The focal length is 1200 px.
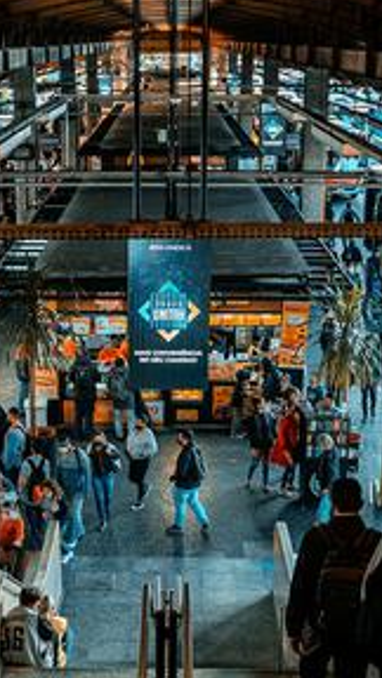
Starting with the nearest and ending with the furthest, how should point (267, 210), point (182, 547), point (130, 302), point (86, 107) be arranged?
point (130, 302)
point (182, 547)
point (267, 210)
point (86, 107)

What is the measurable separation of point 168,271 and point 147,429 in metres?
4.94

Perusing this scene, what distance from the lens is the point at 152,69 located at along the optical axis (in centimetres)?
4835

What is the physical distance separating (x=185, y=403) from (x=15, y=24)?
21.5 feet

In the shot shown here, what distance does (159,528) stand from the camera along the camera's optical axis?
49.0 ft

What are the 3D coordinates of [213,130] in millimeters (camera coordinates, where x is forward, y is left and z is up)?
(29107, -514, 4916)

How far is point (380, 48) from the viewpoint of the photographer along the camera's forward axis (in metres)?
15.6

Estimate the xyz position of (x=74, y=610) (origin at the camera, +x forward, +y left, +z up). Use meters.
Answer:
(12.52, 1.24, -2.90)

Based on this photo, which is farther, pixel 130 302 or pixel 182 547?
pixel 182 547

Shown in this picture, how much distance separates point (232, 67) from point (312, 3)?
1298 inches

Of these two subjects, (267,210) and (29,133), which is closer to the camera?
(267,210)

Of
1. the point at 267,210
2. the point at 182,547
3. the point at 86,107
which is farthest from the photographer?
the point at 86,107

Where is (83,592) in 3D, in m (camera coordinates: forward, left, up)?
(12.97, 1.18, -2.79)

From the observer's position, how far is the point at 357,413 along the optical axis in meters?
20.7

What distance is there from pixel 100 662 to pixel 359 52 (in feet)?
29.2

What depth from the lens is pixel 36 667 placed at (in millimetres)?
9111

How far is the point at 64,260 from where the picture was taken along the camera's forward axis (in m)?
17.0

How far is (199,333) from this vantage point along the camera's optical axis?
10989mm

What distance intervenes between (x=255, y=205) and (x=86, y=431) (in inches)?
166

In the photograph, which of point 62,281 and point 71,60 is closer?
point 62,281

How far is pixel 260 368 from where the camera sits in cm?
1986

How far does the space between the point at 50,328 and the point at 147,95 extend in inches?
868

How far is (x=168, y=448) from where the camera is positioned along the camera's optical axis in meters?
18.7
